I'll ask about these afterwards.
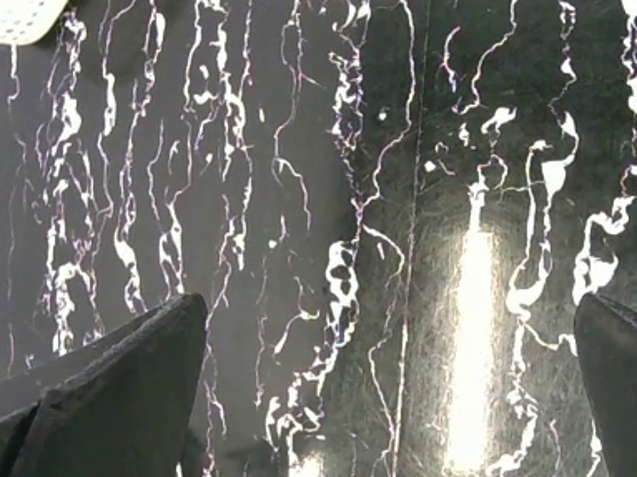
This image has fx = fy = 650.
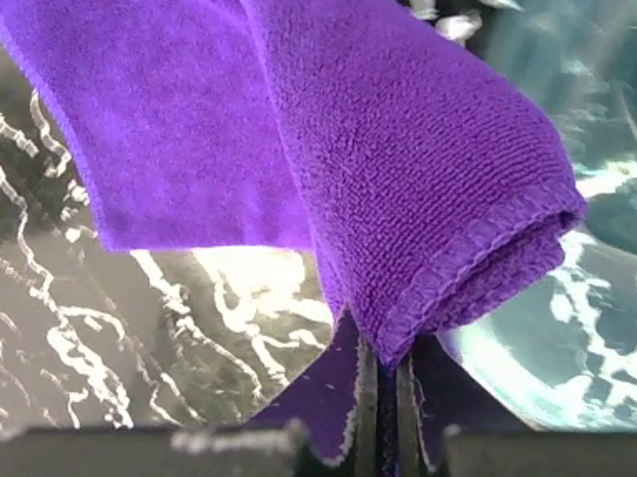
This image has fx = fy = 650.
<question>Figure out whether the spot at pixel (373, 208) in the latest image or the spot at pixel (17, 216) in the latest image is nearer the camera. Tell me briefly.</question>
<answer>The spot at pixel (373, 208) in the latest image, I think.</answer>
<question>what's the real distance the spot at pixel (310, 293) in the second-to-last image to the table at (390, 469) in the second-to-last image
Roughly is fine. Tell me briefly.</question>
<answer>Estimated: 131 mm.</answer>
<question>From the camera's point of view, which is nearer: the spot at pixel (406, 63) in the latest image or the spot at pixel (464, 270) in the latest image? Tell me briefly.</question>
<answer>The nearer one is the spot at pixel (464, 270) in the latest image.</answer>
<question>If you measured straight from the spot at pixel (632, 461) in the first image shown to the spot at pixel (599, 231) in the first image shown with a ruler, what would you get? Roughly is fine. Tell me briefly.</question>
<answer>Roughly 266 mm.</answer>
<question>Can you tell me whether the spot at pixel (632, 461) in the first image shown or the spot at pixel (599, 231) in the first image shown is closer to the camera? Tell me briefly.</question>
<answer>The spot at pixel (632, 461) in the first image shown, by the look of it.</answer>
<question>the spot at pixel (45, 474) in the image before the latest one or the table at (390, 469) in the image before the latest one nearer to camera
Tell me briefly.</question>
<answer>Closer: the spot at pixel (45, 474) in the image before the latest one</answer>
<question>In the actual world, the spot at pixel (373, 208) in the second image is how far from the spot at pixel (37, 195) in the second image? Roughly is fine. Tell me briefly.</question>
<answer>They're about 290 mm apart.</answer>
